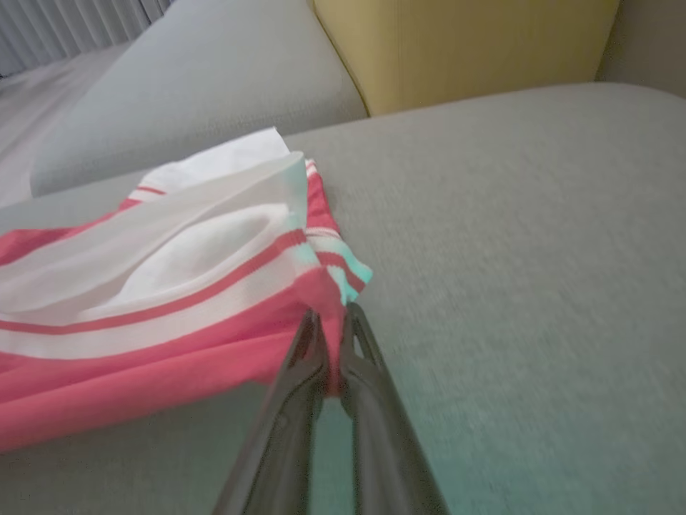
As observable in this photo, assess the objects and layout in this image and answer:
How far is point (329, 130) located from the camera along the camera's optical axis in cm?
36.8

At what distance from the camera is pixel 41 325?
0.171 meters

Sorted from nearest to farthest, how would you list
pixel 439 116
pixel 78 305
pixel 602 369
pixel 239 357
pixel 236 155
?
pixel 239 357
pixel 602 369
pixel 78 305
pixel 236 155
pixel 439 116

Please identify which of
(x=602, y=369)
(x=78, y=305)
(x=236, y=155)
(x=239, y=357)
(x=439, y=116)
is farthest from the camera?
(x=439, y=116)

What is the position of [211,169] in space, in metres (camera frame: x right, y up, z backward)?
(-0.109, 0.072, -0.292)

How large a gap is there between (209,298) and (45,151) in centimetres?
60.5

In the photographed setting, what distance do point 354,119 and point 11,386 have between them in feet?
1.757

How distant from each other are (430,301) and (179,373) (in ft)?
0.416

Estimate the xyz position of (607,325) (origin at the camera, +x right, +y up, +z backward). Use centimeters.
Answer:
(12.8, -3.3, -17.0)

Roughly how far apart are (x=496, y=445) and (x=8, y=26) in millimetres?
4428

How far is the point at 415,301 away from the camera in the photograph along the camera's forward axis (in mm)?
190

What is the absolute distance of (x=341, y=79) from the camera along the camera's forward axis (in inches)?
23.25

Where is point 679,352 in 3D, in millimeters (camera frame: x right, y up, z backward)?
(153, -43, -156)

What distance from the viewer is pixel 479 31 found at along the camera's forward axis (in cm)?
43.9

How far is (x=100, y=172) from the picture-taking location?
0.520 metres

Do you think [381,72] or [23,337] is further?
[381,72]

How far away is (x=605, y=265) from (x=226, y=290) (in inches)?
7.82

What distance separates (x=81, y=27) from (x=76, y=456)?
13.346 ft

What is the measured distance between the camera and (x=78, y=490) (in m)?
0.143

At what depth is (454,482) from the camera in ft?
0.432

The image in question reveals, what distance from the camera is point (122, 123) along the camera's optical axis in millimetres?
548

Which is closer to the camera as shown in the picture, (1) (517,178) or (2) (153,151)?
(1) (517,178)

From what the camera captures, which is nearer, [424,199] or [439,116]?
[424,199]
